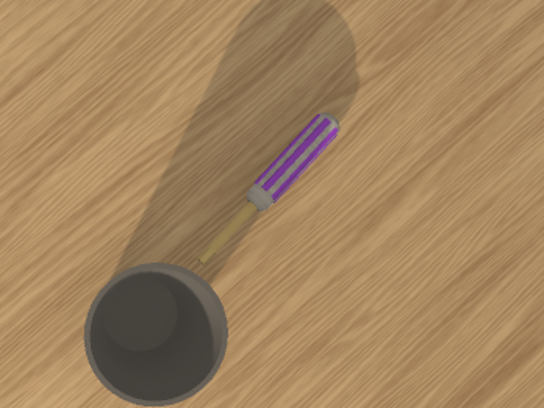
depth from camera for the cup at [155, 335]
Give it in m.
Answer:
0.451
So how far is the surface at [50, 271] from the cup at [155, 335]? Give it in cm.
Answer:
7.5
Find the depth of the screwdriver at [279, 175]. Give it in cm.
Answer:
46.0
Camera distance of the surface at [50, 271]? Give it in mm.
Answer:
438
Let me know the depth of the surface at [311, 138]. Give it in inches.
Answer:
18.3
